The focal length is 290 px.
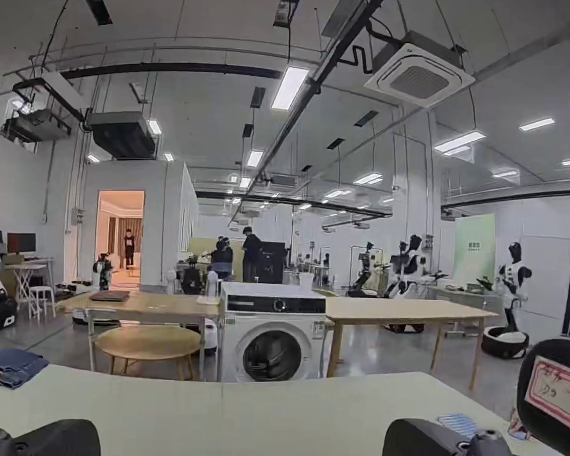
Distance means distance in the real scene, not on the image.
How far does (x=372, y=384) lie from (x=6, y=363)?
1464 millimetres

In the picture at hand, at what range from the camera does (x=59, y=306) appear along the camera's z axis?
1194 millimetres

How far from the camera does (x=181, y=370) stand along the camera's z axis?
1.521 meters

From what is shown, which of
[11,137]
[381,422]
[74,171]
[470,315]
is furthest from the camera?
[74,171]

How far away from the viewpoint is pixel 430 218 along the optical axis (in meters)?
6.653

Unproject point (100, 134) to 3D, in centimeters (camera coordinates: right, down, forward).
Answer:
(-335.9, -194.6, 453.9)

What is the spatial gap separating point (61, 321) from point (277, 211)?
6.264 m

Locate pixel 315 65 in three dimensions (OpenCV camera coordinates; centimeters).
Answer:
(56.3, -261.4, 418.8)

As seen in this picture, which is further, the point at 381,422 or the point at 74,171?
the point at 74,171

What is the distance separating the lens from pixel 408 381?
3.509ft

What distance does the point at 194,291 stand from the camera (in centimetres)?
270.2

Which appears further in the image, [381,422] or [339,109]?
[339,109]

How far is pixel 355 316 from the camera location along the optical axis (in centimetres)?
165.2

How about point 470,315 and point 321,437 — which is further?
point 470,315

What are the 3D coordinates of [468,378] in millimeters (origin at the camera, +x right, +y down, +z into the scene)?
(1992, 1418, 2336)

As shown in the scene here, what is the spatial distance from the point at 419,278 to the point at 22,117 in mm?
7393

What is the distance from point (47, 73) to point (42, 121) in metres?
1.680

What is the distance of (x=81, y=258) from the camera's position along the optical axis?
524.8 cm

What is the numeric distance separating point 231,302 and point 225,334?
181mm

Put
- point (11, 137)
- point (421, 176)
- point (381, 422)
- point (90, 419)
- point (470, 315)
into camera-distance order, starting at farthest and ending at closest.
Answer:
1. point (421, 176)
2. point (11, 137)
3. point (470, 315)
4. point (381, 422)
5. point (90, 419)

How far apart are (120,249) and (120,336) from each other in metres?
4.898

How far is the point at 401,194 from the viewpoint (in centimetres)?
690.0

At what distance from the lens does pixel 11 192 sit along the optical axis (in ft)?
11.897
